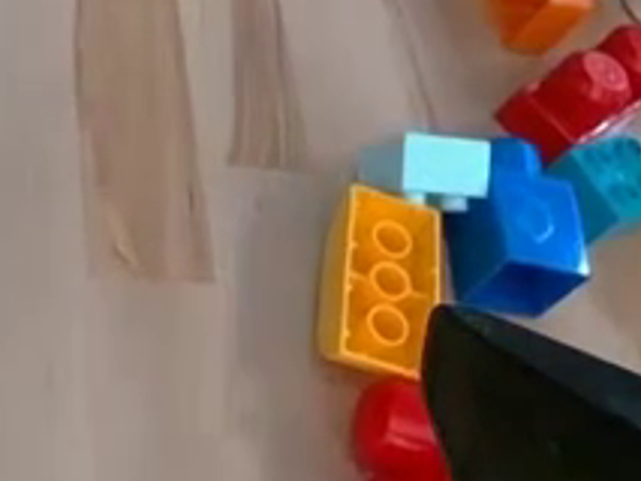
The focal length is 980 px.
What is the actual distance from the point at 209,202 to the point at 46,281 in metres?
0.067

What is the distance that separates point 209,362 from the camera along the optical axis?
0.307 metres

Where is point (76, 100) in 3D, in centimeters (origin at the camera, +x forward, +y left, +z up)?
(33.7, 8.5, 4.9)

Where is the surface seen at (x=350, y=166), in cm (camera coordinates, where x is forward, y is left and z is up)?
(37.4, -0.9, 2.7)

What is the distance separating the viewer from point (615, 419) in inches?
3.61

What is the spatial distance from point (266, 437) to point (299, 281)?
0.191ft

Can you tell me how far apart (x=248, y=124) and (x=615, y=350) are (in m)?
0.150

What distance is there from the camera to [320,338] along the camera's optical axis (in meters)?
0.323

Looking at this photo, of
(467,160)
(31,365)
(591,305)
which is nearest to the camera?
(31,365)

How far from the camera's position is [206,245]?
32.9cm

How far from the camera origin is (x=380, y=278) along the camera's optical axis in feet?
1.073

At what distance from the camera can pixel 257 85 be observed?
1.231ft

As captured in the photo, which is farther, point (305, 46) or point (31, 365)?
point (305, 46)

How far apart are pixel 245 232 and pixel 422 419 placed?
84mm

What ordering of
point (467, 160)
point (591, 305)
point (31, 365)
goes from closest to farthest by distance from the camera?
1. point (31, 365)
2. point (467, 160)
3. point (591, 305)

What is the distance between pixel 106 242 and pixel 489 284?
12.9 centimetres

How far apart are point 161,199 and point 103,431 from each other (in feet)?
0.282

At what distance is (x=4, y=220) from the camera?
0.301m

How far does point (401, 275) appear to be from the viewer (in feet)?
1.077

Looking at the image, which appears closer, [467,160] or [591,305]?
[467,160]

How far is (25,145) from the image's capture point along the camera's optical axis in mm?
318

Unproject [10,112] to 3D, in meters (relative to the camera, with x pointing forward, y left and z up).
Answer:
(0.322, 0.105, 0.044)
